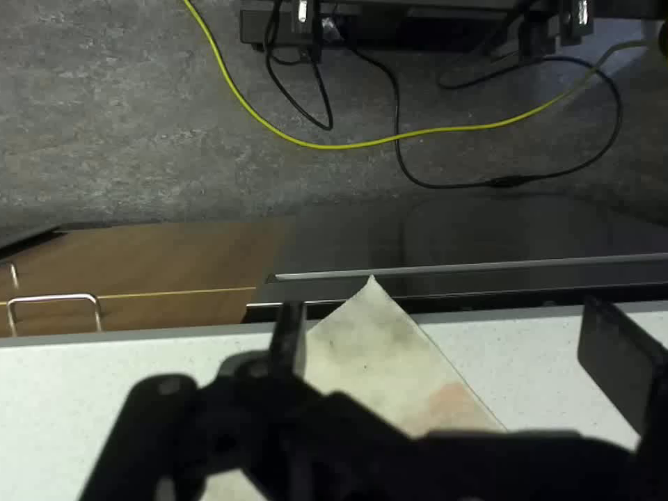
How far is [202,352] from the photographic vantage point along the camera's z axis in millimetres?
487

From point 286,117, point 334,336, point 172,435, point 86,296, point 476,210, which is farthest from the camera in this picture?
point 286,117

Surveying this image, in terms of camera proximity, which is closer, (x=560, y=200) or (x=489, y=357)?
(x=489, y=357)

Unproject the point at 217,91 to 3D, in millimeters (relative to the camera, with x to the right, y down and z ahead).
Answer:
(-297, -406, 1308)

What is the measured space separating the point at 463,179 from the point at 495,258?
702 millimetres

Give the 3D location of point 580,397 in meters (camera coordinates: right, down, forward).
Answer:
(0.237, 0.142, 0.486)

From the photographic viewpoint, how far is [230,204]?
1.375 m

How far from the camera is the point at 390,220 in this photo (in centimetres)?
100.3

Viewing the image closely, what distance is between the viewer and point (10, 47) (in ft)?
4.295

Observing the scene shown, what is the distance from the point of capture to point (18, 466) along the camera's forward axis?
0.523 metres

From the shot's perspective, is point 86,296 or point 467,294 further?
point 86,296

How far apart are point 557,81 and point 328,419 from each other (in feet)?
4.469

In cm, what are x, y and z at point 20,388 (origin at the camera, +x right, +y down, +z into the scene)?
(-30.4, 13.4, 50.0)

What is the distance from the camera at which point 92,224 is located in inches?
55.82

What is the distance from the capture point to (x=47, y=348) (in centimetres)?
48.6

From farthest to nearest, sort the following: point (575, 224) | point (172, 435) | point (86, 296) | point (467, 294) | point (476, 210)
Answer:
point (476, 210), point (575, 224), point (86, 296), point (467, 294), point (172, 435)

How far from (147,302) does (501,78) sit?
3.330 feet

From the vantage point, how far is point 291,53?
1268mm

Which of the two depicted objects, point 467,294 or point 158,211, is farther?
point 158,211

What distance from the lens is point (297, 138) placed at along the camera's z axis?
1.321m

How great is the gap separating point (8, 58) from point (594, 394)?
1502 millimetres

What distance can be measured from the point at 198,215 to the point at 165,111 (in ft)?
0.917

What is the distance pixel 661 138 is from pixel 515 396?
3.644 ft
